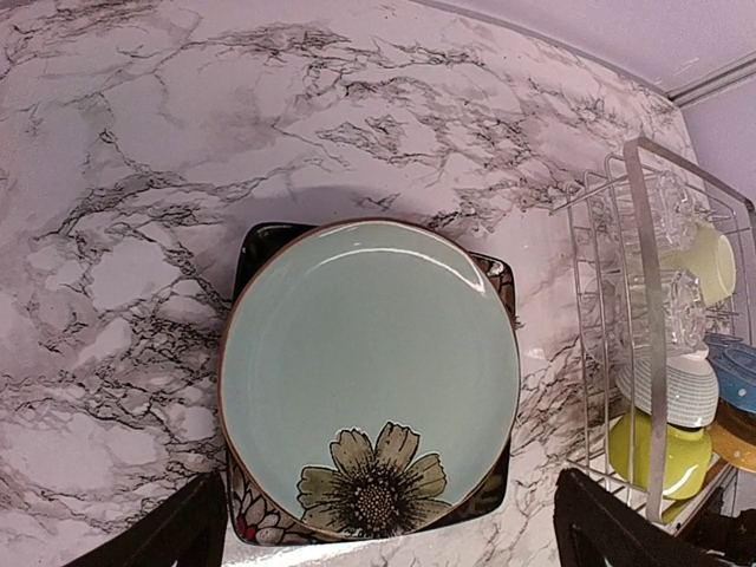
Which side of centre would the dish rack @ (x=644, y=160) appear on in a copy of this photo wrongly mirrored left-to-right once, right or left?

left

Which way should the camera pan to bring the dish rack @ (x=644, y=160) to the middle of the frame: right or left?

right

